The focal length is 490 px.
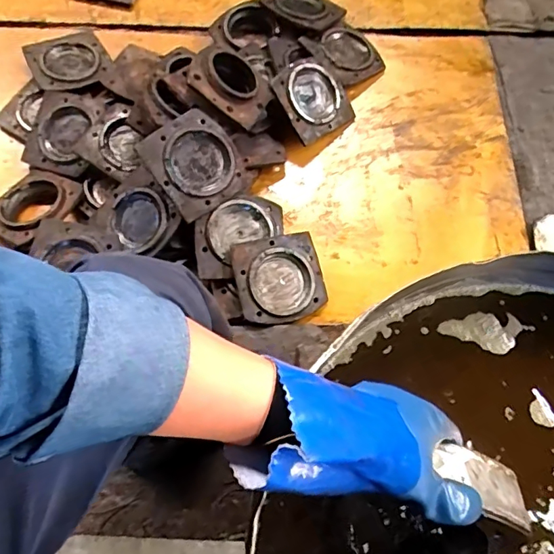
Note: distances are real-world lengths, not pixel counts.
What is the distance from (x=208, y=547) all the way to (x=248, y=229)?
1.587 ft

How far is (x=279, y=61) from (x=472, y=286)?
68.4 cm

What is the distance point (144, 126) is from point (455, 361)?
0.643 m

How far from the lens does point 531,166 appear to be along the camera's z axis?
984 millimetres

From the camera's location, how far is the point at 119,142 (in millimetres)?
901

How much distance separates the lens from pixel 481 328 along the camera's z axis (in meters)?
0.528

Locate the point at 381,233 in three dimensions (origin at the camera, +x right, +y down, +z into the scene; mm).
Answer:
(195, -80, 923)

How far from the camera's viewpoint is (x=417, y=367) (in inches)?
20.24

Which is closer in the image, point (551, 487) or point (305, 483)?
point (305, 483)

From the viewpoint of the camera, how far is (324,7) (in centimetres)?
109.7

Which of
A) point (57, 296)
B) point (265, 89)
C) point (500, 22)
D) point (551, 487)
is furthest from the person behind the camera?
point (500, 22)

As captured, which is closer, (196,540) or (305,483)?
(305,483)

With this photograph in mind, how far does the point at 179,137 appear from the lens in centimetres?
81.3

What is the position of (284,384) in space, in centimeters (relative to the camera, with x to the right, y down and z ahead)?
(0.5, 6.8, 31.3)

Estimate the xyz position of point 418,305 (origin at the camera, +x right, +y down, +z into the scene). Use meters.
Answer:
(0.152, 0.031, 0.533)

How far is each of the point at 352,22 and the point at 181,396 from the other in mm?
1071

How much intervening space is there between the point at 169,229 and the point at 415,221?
0.457 meters

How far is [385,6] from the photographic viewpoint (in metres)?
1.147

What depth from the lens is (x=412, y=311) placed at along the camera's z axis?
0.532 meters

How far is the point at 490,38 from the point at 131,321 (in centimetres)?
115.8

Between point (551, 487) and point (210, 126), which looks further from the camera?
point (210, 126)

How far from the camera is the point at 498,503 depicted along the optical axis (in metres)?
0.405

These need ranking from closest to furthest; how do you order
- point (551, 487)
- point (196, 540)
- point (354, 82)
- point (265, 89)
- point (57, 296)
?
point (57, 296) → point (551, 487) → point (196, 540) → point (265, 89) → point (354, 82)
